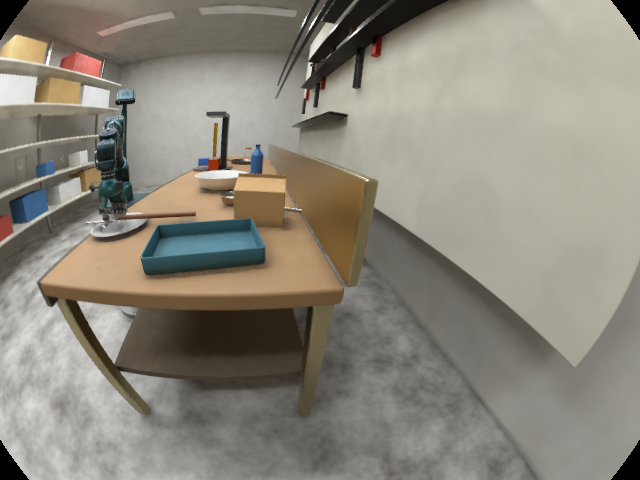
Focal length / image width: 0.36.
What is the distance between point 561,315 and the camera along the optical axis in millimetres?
366

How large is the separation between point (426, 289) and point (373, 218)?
1.01 metres

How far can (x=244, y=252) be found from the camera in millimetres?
526

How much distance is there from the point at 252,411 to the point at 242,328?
0.45m

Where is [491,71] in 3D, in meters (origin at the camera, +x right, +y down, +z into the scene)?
(0.657, -0.645, 0.519)

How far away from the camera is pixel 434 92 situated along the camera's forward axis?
2.783 ft

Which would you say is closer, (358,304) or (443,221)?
(443,221)

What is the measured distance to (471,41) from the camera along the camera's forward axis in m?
0.55

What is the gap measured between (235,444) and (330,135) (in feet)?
8.88

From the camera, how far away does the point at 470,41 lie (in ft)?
1.80

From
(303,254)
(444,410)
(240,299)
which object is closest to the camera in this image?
(240,299)

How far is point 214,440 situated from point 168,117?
6590 millimetres

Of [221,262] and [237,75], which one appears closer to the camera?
[221,262]

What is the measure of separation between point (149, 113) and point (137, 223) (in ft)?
20.30

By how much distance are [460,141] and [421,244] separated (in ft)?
3.23

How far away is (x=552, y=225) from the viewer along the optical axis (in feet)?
1.38

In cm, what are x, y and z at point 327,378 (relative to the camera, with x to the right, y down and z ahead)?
(4.2, 77.8, 111.4)

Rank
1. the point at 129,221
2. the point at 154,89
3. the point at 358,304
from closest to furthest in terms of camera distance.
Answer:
the point at 129,221 < the point at 358,304 < the point at 154,89

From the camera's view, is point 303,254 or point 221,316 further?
point 221,316

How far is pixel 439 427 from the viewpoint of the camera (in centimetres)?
79.3

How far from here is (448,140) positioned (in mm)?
827

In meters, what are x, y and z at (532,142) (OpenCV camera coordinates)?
(0.680, -0.312, 0.450)

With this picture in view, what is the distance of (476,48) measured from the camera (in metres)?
0.54
